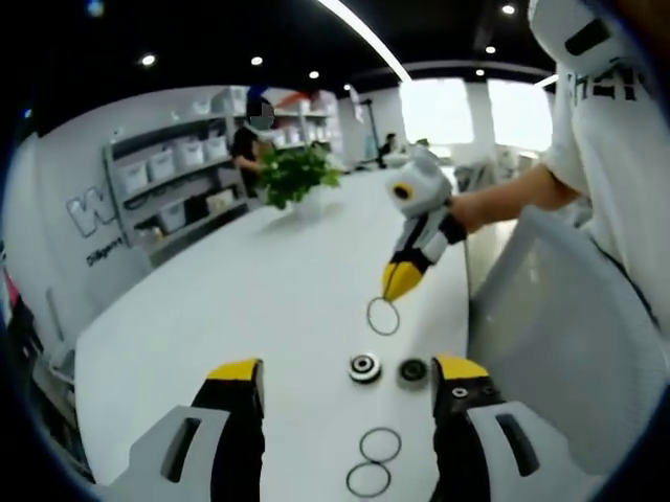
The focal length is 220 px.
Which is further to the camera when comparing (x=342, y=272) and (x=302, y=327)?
(x=342, y=272)

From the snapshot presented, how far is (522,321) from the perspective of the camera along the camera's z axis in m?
0.19

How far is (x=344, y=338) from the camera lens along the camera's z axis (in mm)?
325

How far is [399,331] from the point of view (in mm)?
318

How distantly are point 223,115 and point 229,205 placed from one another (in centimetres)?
107.0

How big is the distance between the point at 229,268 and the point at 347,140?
16.570 ft

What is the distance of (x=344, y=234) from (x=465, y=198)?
446 millimetres

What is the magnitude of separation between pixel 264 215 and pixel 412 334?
1051mm

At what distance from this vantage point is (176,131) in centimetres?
156.9

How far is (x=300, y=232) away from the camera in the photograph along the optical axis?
78.0 cm

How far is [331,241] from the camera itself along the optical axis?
2.175 ft

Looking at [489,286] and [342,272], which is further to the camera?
[342,272]

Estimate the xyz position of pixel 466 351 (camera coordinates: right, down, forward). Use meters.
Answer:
(0.170, 0.130, 0.254)

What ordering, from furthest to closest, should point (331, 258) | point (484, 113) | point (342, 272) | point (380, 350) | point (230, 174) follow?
point (484, 113), point (230, 174), point (331, 258), point (342, 272), point (380, 350)

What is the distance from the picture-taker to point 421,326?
314 mm

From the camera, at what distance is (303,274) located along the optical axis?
517 millimetres

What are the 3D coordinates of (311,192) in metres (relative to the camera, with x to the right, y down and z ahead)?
(-0.127, -0.258, 0.857)

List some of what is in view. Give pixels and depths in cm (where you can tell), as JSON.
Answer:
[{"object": "held ring", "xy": [372, 315]}, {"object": "potted plant", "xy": [296, 173], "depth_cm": 77.9}]
